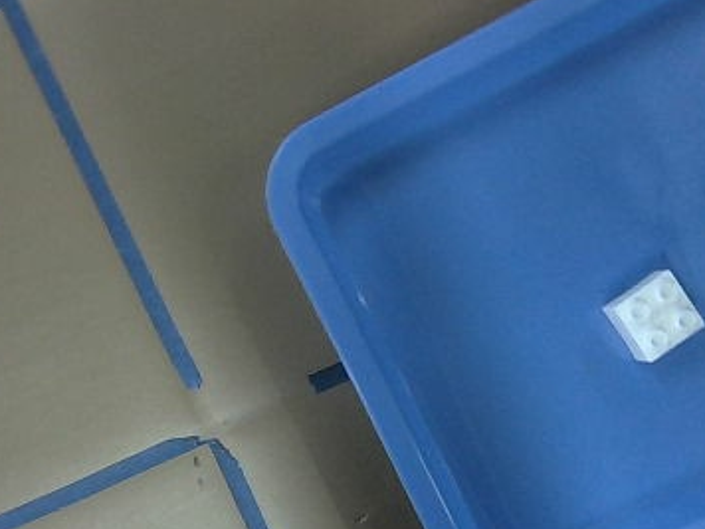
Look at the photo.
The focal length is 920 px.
the block at 652,316 broader than 0.68 in
Answer yes or no.
Answer: Yes
From this vantage point, how far off is the block at 652,316? Measure in inches. Roughly is fine.
Answer: 18 in
